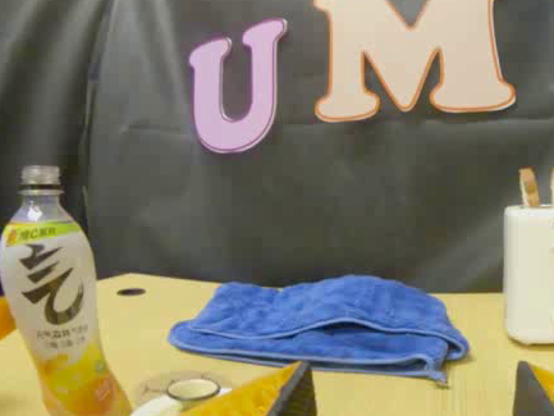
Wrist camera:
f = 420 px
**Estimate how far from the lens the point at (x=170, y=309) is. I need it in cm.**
62.4

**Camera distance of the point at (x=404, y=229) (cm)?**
69.8

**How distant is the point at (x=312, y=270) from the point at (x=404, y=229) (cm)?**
20.8

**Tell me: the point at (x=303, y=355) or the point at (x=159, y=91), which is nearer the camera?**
point at (x=303, y=355)

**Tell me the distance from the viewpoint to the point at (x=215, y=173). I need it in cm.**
89.8

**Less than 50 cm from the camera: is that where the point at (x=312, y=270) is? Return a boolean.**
False

